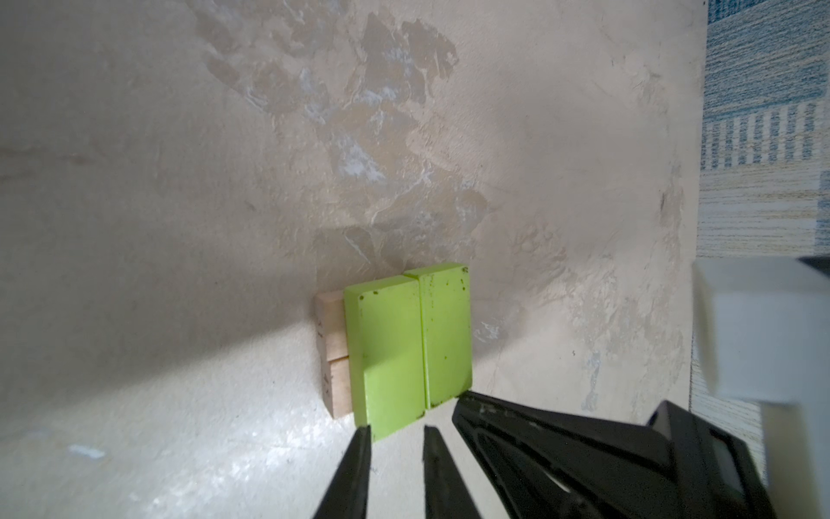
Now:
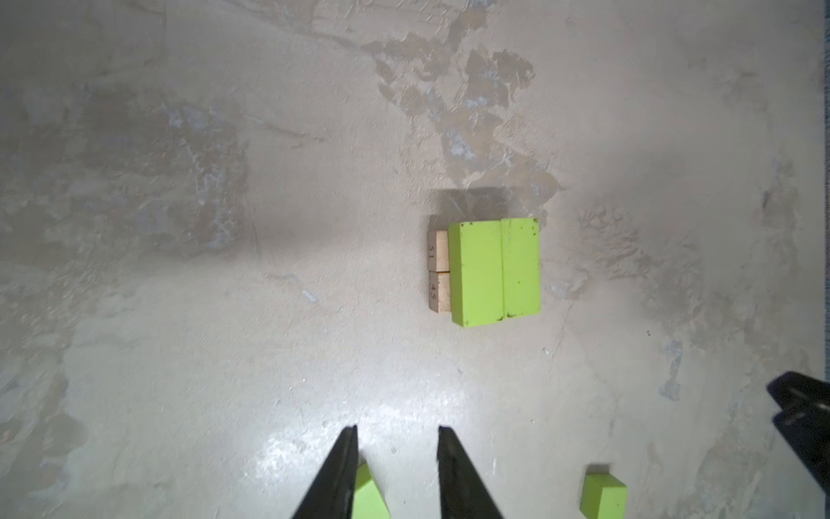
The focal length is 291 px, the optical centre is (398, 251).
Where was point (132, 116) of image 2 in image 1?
out of view
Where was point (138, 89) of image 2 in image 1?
out of view
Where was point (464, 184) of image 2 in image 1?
[368, 217]
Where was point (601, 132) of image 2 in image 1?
[532, 138]
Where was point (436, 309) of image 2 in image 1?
[331, 412]
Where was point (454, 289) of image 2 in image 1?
[355, 385]
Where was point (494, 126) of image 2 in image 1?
[407, 130]
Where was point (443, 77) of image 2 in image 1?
[327, 53]
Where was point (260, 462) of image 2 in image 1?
out of view
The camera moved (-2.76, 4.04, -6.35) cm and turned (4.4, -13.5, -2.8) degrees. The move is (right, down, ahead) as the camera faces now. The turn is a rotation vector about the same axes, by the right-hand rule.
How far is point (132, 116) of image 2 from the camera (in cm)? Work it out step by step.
In image 1: out of view, so can't triangulate
Depth ~ 14.8 cm
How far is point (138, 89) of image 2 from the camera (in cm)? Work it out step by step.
In image 1: out of view, so can't triangulate
Depth ~ 14.9 cm
